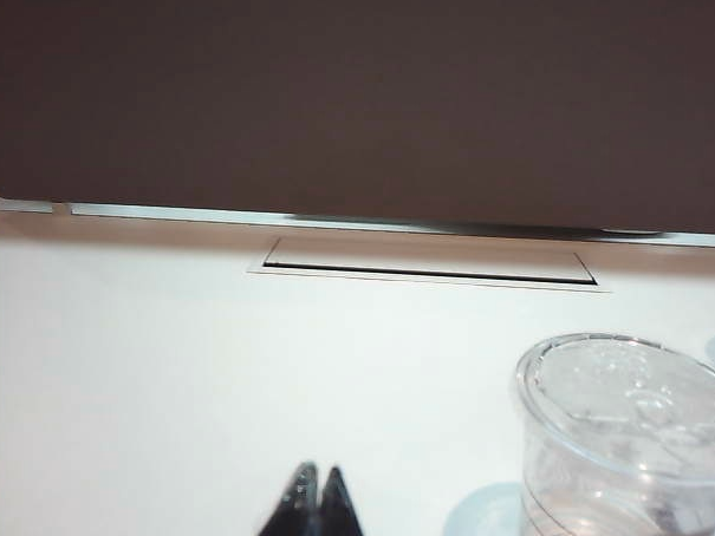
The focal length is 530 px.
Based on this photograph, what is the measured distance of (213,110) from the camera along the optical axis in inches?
26.64

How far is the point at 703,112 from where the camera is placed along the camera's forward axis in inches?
24.05

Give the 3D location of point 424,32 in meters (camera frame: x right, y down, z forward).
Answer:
(0.076, -0.265, 0.606)

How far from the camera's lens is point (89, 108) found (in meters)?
0.69

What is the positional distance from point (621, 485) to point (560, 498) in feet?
0.09

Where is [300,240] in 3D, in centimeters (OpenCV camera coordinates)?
(-7.4, -3.6, 70.4)

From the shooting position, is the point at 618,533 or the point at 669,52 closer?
the point at 618,533

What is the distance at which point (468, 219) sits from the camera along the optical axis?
27.77 inches

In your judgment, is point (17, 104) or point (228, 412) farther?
point (17, 104)

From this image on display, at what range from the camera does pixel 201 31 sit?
0.63 m

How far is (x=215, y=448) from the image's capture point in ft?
1.17

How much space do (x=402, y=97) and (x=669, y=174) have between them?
339 millimetres

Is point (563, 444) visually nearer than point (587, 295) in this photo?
Yes

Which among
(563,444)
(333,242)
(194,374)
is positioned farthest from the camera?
(333,242)

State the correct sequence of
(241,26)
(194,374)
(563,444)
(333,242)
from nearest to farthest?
1. (563,444)
2. (194,374)
3. (241,26)
4. (333,242)

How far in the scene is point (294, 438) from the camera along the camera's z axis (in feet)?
1.19

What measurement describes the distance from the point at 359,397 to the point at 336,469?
0.07m

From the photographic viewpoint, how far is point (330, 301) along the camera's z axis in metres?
0.55

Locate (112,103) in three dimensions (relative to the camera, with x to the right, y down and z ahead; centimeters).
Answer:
(-30.6, -20.6, 68.7)

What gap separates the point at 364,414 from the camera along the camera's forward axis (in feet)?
1.26

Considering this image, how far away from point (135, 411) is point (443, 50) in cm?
48.8

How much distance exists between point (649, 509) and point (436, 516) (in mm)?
149

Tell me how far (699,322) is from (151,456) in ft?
1.61
